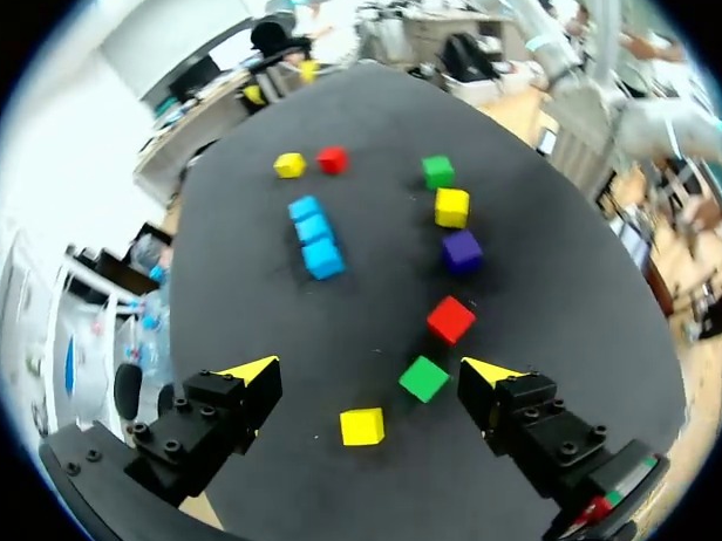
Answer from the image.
the surface at (566, 189) compared to the surface at (246, 245), nearer - the surface at (566, 189)
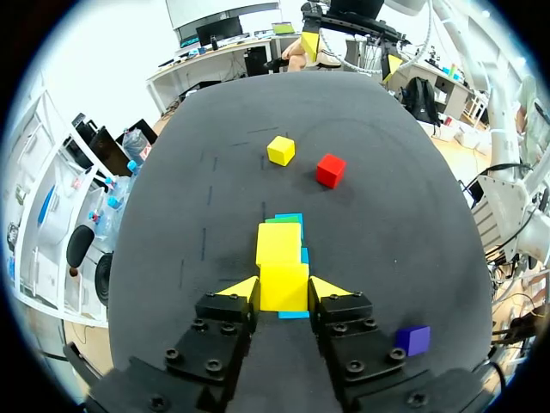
the surface at (363, 323) compared to the surface at (274, 134), nearer - the surface at (363, 323)
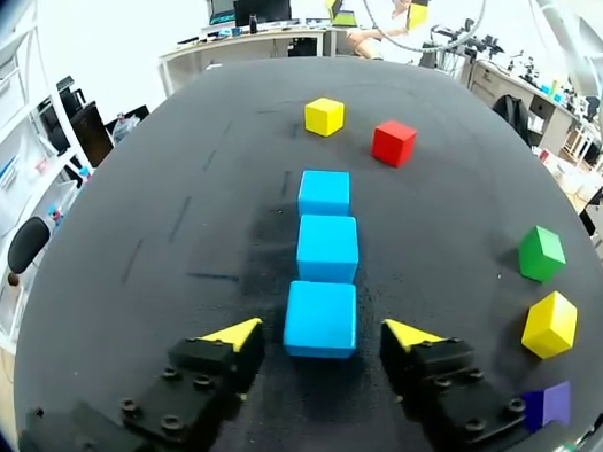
the surface at (284, 155) compared to the surface at (372, 285), nearer - the surface at (372, 285)
